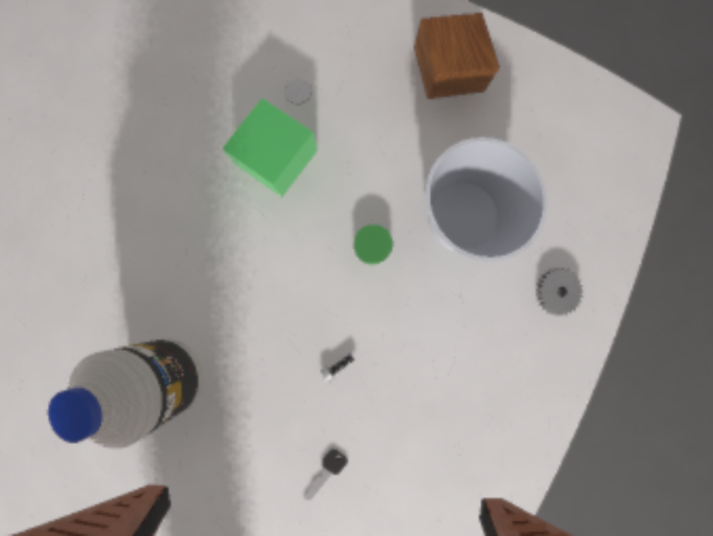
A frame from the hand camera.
Judge whether the bolt near (336, 368) lies more than 0.9 meters away from the camera. (yes/no)
no
How far is the bolt near (336, 368) to the block near (271, 146) (m)?
0.179
Is it the case that the cup near (486, 199) lies farther from the camera than the bottle near (127, 393)? (yes/no)
yes
Please report the distance between the lens and the cap near (372, 243). (in m)
0.400
What is the distance between the camera and pixel (39, 203) (m)?
0.417
